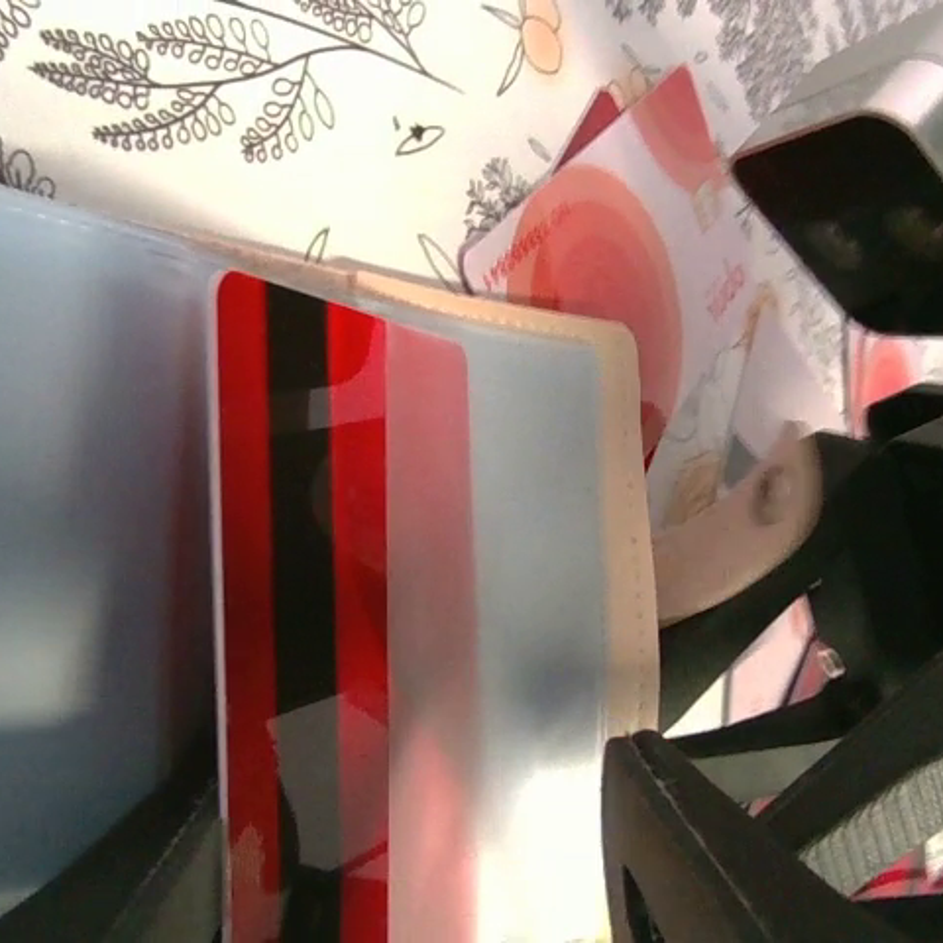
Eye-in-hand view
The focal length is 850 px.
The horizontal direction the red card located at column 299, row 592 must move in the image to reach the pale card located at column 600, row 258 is right.
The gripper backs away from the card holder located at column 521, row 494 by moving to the left.
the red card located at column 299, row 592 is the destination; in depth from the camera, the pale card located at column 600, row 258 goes closer
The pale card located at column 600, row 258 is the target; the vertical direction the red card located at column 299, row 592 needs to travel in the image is up.
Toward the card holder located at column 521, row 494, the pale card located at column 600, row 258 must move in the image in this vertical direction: down.
